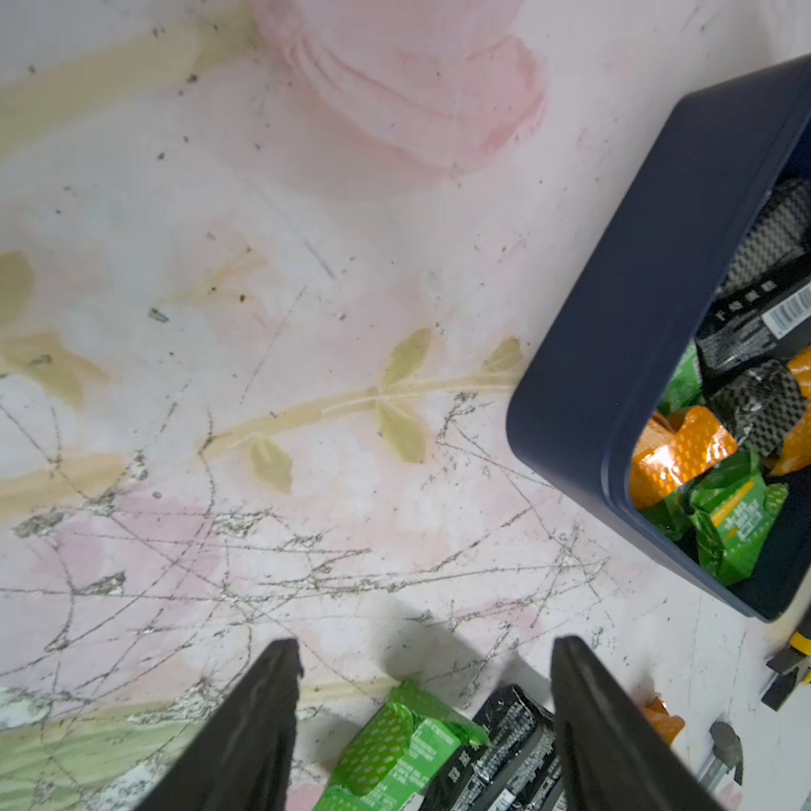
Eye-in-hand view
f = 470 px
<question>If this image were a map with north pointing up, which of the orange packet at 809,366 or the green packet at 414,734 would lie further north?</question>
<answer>The orange packet</answer>
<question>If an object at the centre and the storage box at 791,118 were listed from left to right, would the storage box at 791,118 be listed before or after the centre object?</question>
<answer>After</answer>
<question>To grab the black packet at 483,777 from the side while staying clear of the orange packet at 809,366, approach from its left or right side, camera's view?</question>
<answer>Left</answer>
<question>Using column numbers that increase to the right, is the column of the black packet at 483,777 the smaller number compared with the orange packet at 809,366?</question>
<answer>Yes</answer>
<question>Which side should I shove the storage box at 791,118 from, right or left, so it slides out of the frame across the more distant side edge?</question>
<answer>Right</answer>
